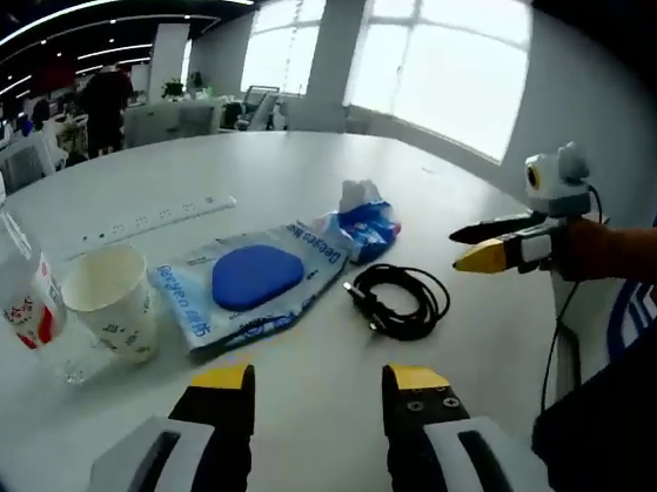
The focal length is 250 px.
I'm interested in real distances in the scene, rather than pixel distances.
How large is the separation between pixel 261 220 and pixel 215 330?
8.23 inches

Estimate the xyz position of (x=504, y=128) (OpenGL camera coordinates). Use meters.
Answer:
(1.420, 0.959, -1.477)

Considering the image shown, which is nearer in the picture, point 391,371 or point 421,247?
point 391,371

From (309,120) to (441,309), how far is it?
148.9 centimetres

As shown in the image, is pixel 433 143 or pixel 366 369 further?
pixel 433 143

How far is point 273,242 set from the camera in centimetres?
30.4

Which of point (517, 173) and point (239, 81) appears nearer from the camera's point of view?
point (517, 173)

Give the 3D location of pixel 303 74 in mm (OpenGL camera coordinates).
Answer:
(-349, 2407, -2892)

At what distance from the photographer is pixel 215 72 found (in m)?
3.830

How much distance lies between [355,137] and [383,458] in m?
1.096

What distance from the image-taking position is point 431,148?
80.55 inches

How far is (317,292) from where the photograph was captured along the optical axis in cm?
25.8

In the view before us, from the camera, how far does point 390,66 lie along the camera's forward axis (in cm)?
207.7

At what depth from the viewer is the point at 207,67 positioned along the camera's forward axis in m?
3.888

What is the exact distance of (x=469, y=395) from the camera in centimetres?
18.2

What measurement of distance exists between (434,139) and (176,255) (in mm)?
2300

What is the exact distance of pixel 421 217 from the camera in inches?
18.38

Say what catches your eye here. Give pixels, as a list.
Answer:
- water bottle (13, 283)
